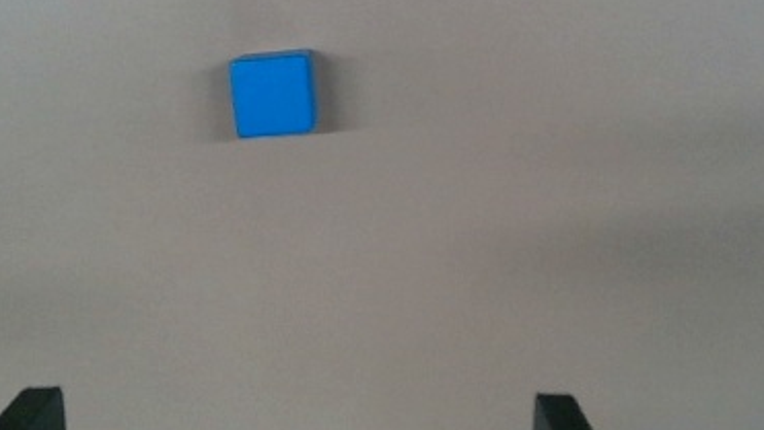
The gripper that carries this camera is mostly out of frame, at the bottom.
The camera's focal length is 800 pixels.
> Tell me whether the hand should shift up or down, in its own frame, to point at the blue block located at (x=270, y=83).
Up
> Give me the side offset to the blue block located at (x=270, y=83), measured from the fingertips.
Left: 4.2 cm
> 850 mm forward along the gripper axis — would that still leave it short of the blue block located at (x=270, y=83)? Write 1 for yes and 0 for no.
0
